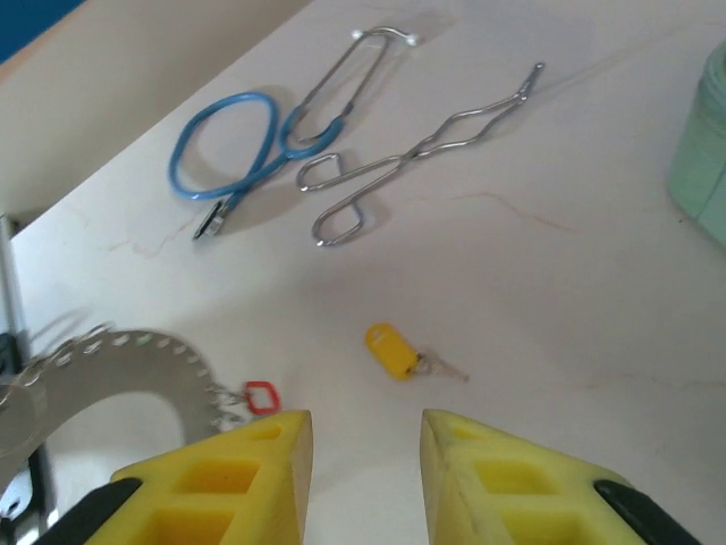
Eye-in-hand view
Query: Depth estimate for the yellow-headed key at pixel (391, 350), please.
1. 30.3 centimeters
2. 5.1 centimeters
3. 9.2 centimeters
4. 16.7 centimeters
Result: 1. 30.3 centimeters
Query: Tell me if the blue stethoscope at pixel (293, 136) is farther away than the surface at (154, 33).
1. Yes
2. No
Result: 2. No
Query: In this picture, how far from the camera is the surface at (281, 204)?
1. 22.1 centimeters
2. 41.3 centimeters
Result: 2. 41.3 centimeters
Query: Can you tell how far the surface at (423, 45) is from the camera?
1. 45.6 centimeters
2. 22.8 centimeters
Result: 1. 45.6 centimeters
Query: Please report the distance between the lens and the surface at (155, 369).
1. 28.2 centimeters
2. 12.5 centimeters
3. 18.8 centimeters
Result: 3. 18.8 centimeters
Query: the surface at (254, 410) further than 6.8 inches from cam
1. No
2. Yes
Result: 2. Yes
